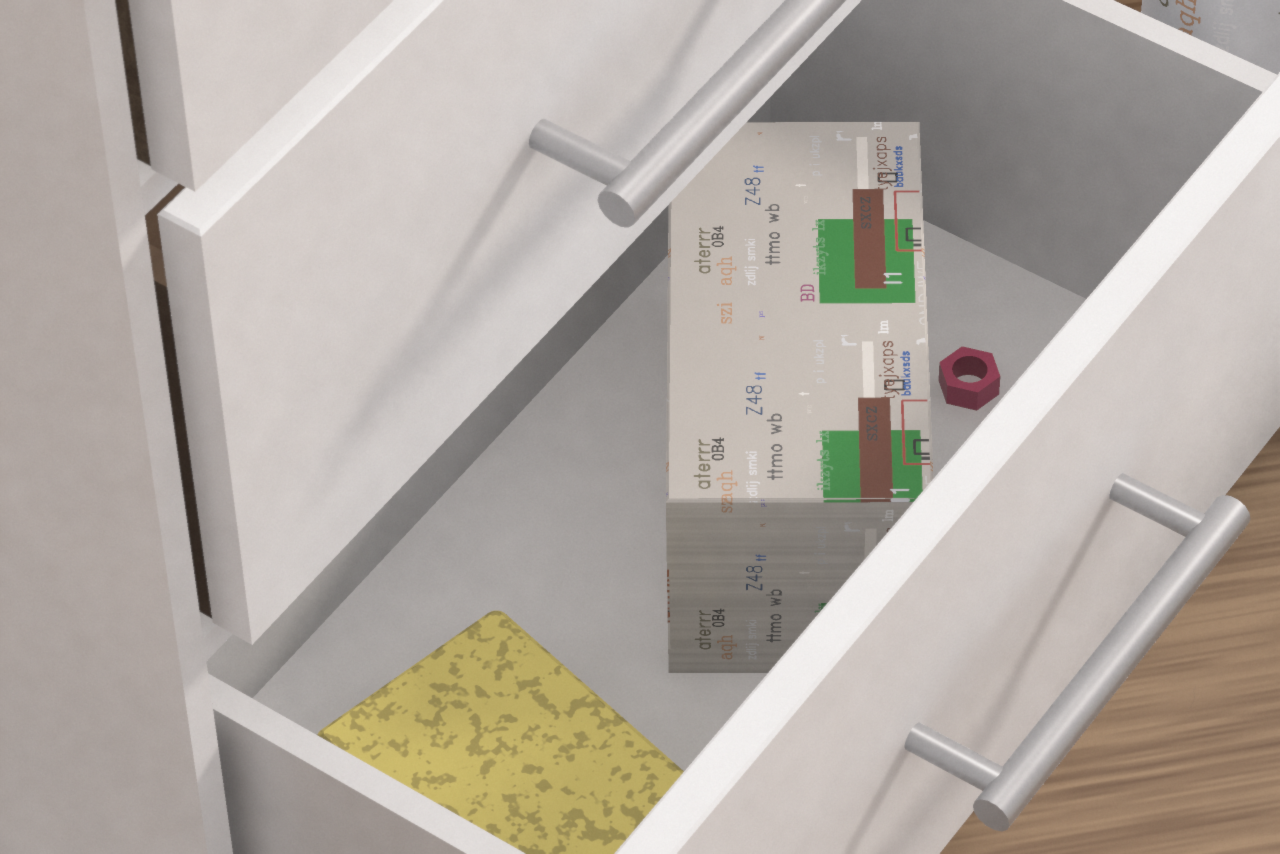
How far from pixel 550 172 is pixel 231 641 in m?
0.20

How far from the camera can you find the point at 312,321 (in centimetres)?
106.8

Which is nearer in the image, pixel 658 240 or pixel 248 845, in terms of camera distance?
pixel 248 845

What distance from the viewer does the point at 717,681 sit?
1302 mm

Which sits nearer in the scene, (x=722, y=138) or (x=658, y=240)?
(x=722, y=138)

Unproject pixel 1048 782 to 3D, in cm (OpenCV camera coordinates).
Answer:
(11.3, 9.9, 129.3)

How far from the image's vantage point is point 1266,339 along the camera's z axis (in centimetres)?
131.2

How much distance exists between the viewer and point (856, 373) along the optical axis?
127.5cm

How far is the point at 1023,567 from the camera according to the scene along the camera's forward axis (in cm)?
121.7

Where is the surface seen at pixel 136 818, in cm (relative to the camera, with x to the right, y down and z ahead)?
(-12.8, 9.9, 118.4)

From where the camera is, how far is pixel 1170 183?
4.386ft

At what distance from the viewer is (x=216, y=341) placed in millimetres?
1034

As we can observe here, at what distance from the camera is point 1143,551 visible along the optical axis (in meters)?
1.30

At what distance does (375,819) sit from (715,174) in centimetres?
26.4

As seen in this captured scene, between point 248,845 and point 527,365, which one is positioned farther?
point 527,365

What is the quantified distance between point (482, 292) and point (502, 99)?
0.06 metres

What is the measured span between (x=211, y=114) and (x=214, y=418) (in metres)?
0.09
